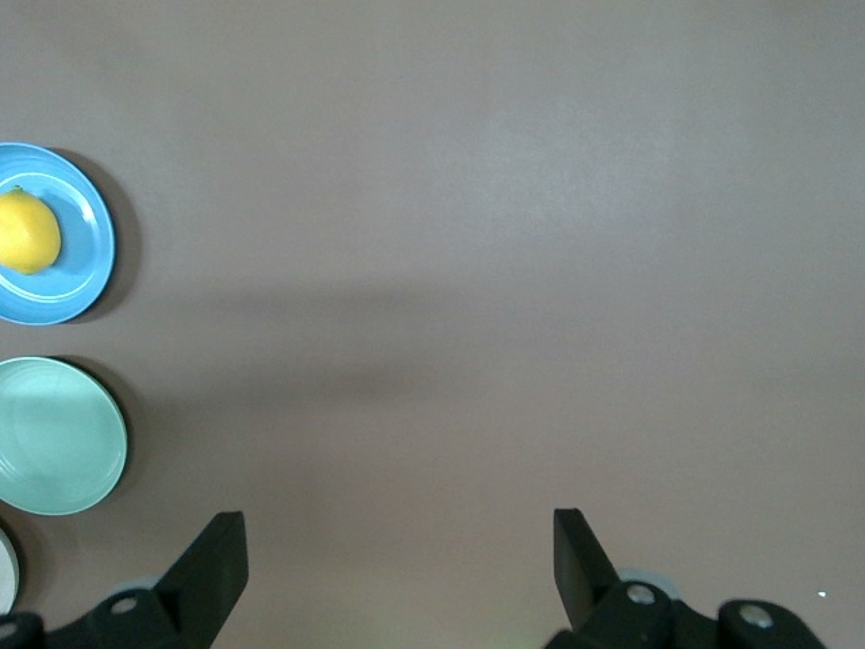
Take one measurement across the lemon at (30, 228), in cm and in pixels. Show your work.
Real size ≈ 8.3 cm
Edges: (30, 195), (30, 273)
Apparent size = 273 − 195 = 78 px
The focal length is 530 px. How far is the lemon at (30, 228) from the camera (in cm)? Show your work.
Depth = focal length × real size ÷ apparent size = 530 × 8.3 ÷ 78 = 56.4 cm
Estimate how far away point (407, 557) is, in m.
0.642
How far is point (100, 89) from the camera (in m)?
0.551
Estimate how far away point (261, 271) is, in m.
0.582
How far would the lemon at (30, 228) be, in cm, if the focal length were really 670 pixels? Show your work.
Depth = focal length × real size ÷ apparent size = 670 × 8.3 ÷ 78 = 71.3 cm
